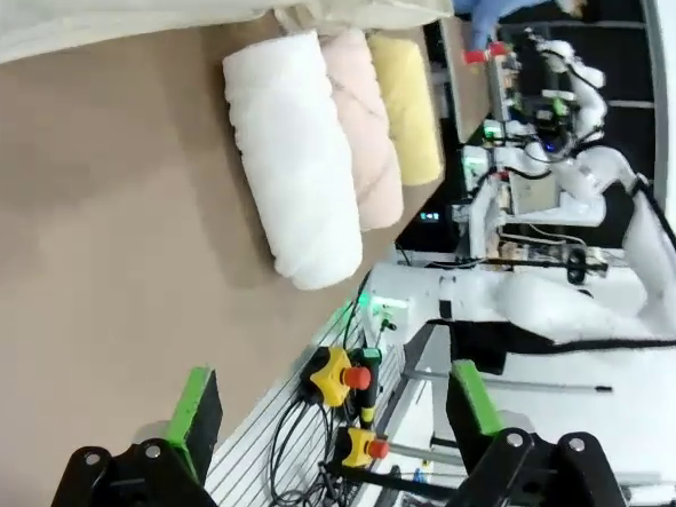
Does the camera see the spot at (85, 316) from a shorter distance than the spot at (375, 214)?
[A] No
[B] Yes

B

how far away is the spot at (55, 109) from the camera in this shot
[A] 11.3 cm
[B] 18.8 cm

B

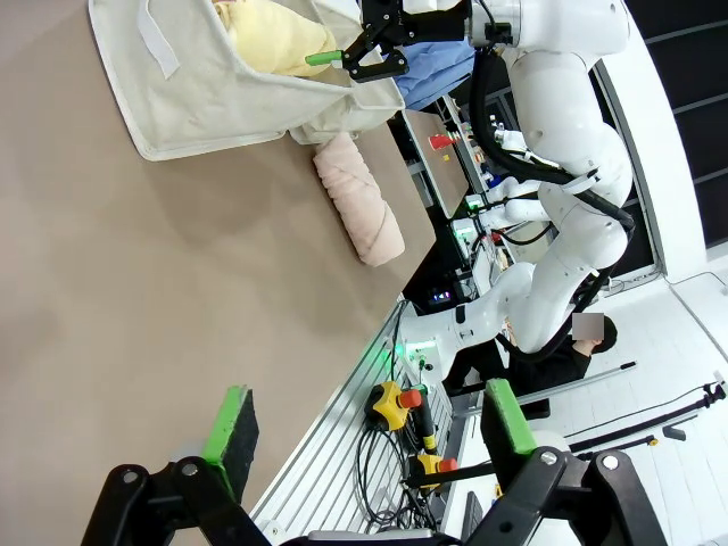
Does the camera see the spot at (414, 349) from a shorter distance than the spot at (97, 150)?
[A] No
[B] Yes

A

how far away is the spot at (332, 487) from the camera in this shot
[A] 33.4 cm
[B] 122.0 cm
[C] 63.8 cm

C

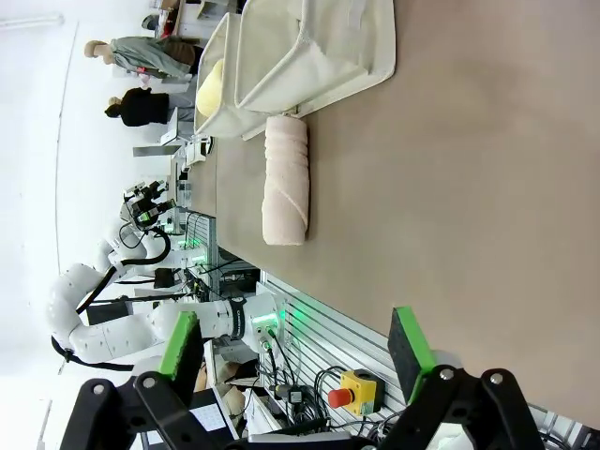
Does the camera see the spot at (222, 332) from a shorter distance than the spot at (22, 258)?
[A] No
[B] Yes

B

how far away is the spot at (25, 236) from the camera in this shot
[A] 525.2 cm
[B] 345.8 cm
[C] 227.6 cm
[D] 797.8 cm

B

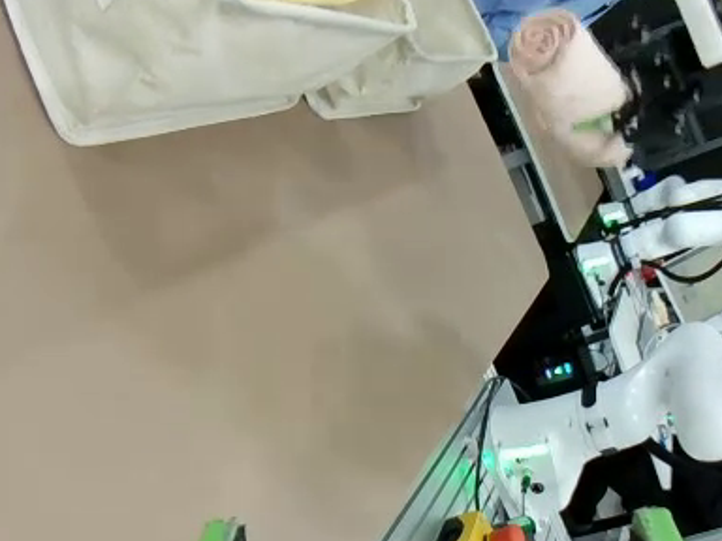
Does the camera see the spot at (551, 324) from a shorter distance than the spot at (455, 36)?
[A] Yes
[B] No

B

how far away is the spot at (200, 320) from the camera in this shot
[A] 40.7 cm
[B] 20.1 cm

A

